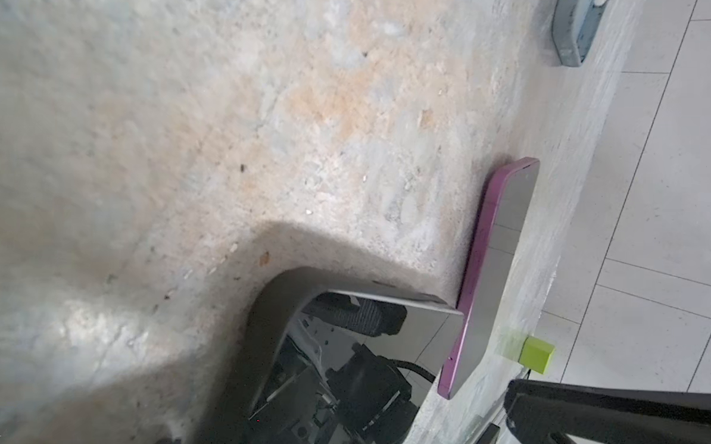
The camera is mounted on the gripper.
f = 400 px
From where this photo was taken, how far away is the black phone case seen at (261, 344)? Tell me briefly.
Maybe 3.8 inches.
Estimate depth: the spot at (279, 133). Answer in a sentence.
It's about 3.7 inches away.
Looking at this photo, is the spot at (605, 40) or the spot at (452, 287) farther from where the picture was taken? Answer in a sentence.
The spot at (605, 40) is further away.
What's the z-distance of the spot at (390, 324) from the camera? Tell me briefly.
5.7 inches or so.
What's the extra depth of the spot at (583, 140) beyond the spot at (40, 319)? Tell me briefly.
Estimated 18.3 inches.
Is distance camera to the spot at (702, 140) smaller than 40 inches? Answer yes or no.
yes
